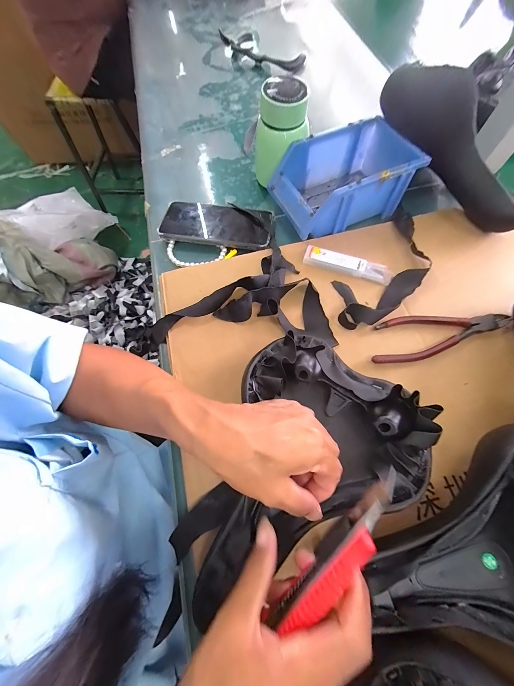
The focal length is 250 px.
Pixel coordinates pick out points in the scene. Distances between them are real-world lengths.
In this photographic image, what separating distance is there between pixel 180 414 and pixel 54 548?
0.359 feet

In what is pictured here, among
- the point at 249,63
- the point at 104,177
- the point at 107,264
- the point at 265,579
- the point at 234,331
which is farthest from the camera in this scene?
the point at 104,177

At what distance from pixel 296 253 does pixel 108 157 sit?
6.333ft

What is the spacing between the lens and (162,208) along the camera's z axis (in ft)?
1.314

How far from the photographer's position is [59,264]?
102.3 cm

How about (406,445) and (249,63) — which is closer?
(406,445)

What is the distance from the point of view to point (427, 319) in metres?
0.303

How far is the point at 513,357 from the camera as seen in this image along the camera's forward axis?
0.293 meters

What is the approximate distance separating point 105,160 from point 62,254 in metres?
1.030

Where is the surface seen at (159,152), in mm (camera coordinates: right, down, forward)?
(-185, -362, 480)

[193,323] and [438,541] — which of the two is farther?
[193,323]

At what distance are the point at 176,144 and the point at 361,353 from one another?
0.513 meters

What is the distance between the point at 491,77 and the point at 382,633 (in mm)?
814

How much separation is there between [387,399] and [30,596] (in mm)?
268

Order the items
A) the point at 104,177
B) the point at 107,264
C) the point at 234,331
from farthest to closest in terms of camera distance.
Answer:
the point at 104,177, the point at 107,264, the point at 234,331

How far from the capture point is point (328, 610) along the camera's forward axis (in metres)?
0.144

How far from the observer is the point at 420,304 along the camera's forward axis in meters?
0.312

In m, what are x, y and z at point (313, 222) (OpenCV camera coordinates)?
(0.075, -0.159, 0.335)

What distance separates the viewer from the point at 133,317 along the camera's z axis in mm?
1056

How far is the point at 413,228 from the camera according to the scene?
1.177 feet

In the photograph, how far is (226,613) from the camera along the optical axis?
15.3 cm

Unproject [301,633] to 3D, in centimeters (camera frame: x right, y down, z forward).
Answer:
(2.5, 16.0, 14.0)
